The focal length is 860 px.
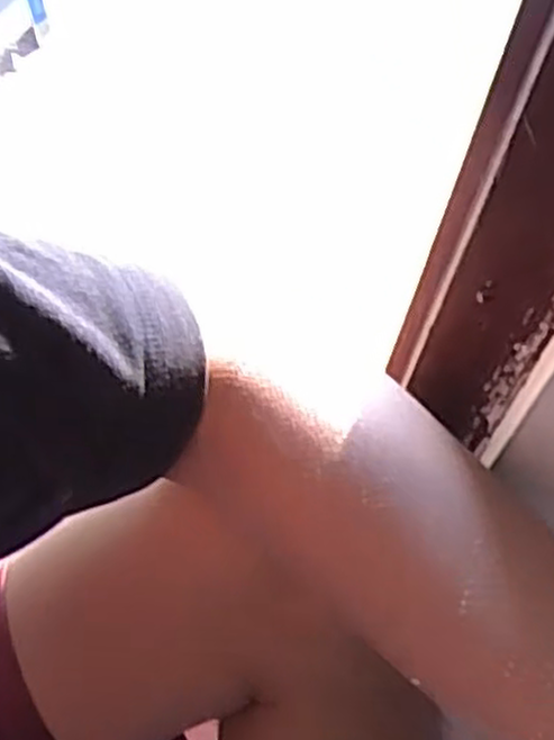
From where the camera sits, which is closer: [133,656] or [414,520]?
[414,520]

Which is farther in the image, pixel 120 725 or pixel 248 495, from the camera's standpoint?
pixel 120 725

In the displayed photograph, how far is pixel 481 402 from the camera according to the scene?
318 mm

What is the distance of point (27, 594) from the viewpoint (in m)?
0.381

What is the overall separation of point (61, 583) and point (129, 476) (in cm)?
12.8

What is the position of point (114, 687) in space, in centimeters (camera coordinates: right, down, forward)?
(-7.3, 14.2, 37.7)

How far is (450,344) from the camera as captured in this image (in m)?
0.303

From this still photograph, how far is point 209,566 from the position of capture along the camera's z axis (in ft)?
1.056

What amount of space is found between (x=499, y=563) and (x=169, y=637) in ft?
0.528

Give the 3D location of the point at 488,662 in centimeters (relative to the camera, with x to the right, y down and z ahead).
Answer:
(5.7, 8.0, 24.2)

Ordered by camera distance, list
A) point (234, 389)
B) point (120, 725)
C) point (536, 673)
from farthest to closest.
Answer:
point (120, 725) > point (234, 389) > point (536, 673)

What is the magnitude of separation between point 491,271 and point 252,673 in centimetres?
19.1

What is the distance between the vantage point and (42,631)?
384 mm

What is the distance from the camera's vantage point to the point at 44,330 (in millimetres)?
234

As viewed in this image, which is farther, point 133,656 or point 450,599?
point 133,656

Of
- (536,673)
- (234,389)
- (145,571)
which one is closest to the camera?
(536,673)

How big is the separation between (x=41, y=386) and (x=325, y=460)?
0.280ft

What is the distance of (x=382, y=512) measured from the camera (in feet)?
0.825

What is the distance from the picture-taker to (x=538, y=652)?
0.783 feet

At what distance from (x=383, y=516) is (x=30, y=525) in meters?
0.113

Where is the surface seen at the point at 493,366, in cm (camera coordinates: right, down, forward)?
(7.3, -0.1, 30.2)

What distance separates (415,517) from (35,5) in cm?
124.7

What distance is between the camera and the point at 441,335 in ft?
0.991
